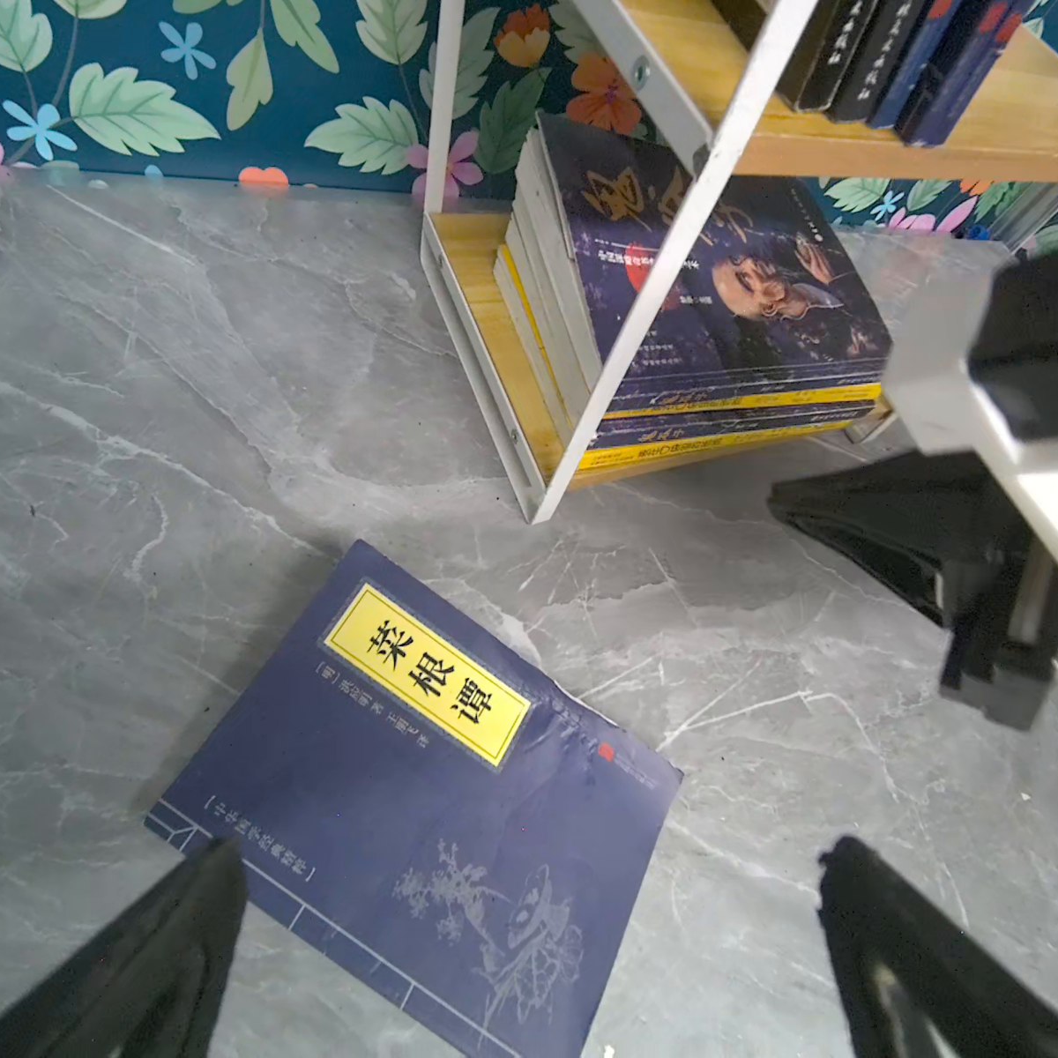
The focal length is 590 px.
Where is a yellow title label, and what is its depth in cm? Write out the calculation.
Position in the image: (379, 637)
Endpoints: (344, 613), (514, 736)
Size in pixels = sqrt((514 - 344)^2 + (736 - 613)^2) = 210 px
Actual size: about 9.1 cm
Depth = focal length * actual size / size in pixels = 590 * 9.1 / 210 = 25.6 cm
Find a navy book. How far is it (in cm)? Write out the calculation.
Position in the image: (443, 809)
Endpoints: (253, 682), (618, 947)
Size in pixels = sqrt((618 - 253)^2 + (947 - 682)^2) = 451 px
Actual size: about 18.1 cm
Depth = focal length * actual size / size in pixels = 590 * 18.1 / 451 = 23.7 cm
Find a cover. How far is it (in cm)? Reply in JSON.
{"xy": [767, 321], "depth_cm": 33.2}
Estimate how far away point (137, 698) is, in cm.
24.5
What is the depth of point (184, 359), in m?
0.324
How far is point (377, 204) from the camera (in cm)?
42.7
